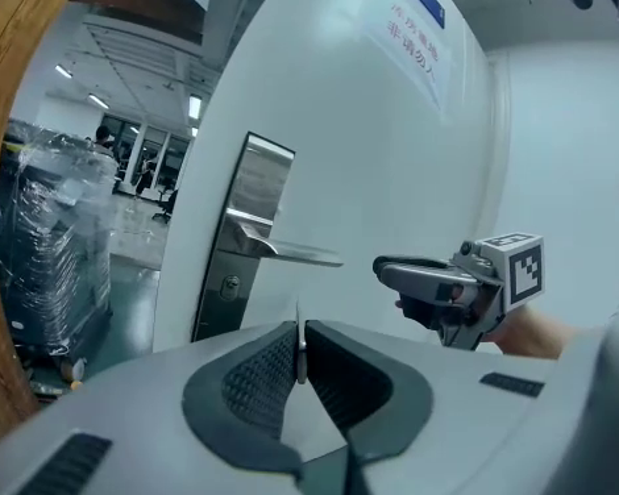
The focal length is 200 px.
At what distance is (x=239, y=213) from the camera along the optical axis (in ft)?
0.803

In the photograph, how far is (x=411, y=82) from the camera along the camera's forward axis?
324mm

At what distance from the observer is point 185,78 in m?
1.866

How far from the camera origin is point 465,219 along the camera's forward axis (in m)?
0.583

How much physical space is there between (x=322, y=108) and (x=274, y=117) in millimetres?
80

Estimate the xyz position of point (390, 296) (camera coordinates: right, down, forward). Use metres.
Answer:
(0.200, 0.124, 0.474)

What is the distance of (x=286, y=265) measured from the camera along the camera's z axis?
313 millimetres

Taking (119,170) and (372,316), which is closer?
(372,316)

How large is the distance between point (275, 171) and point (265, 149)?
0.108 feet

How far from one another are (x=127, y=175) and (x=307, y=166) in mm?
4913

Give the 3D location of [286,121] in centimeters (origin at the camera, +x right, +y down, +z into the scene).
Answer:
(-3.1, -17.5, 24.4)

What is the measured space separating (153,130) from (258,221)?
487.1 cm

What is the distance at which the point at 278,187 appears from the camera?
0.851 feet

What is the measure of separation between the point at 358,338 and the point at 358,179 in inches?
11.63

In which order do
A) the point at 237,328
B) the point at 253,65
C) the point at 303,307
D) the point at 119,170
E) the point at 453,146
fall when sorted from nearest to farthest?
the point at 253,65 < the point at 237,328 < the point at 303,307 < the point at 453,146 < the point at 119,170

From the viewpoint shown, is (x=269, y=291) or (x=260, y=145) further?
(x=269, y=291)

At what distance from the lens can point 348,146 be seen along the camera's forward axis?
301 mm

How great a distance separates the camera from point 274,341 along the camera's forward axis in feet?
0.302

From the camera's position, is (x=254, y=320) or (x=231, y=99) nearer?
(x=231, y=99)

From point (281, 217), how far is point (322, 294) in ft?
0.541

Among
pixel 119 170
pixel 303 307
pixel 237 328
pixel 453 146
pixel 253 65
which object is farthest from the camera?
pixel 119 170

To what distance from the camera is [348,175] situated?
0.316m

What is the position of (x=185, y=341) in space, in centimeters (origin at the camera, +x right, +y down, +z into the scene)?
(-19.1, 15.1, 26.7)
